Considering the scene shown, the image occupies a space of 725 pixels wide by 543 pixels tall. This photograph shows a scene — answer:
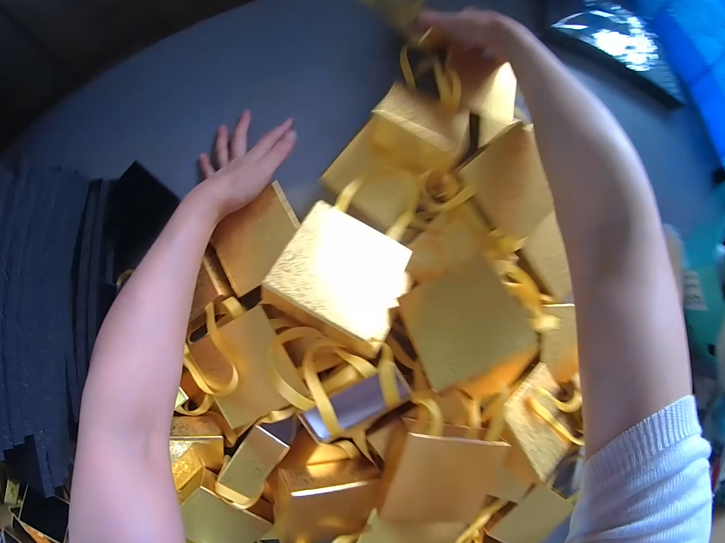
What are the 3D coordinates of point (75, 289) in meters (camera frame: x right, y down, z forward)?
(-0.309, 0.023, 0.272)

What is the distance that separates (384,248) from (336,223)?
0.149ft

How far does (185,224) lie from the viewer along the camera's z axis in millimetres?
258

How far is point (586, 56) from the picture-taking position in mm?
356

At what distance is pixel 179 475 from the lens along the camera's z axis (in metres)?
0.268

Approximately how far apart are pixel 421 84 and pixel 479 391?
1.135ft

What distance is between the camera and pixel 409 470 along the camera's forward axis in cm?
28.7

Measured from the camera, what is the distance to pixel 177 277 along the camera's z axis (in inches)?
9.38

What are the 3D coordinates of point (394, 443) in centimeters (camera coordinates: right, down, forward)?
(3.0, 15.4, 27.8)

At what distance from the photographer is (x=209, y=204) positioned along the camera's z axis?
0.279m

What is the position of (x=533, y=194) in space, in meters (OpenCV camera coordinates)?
(0.176, -0.077, 0.312)

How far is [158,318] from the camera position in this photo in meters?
0.211

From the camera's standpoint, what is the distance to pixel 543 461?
253 mm

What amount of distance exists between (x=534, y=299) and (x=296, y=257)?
0.241 m

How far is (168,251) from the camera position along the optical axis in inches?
9.35
